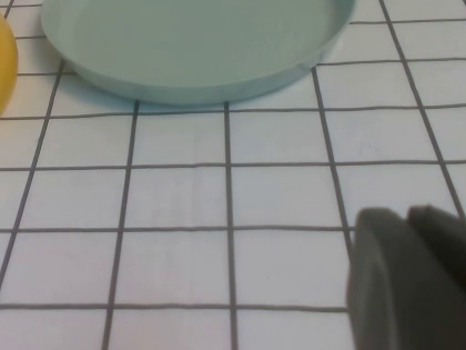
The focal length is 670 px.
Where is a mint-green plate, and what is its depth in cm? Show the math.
Position in the image: (202, 9)
Edge pixels: (42, 25), (354, 6)
Span in the image = √((354 - 42)² + (25 - 6)²) = 313 px
Actual span ≈ 19.9 cm
Depth = focal length · actual span / span in the image = 670 · 19.9 / 313 = 42.6 cm
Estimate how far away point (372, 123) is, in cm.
36.3
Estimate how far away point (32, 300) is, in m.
0.295
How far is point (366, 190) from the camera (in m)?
0.325
